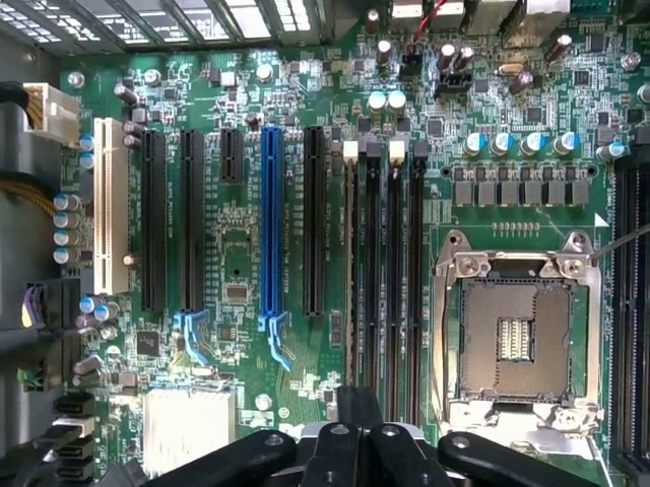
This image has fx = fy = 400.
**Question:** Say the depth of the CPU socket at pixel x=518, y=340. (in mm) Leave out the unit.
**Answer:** 188

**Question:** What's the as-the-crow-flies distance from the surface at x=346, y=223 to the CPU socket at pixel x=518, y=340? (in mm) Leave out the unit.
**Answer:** 100

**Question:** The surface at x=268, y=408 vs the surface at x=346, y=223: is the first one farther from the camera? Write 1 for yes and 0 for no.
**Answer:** 1

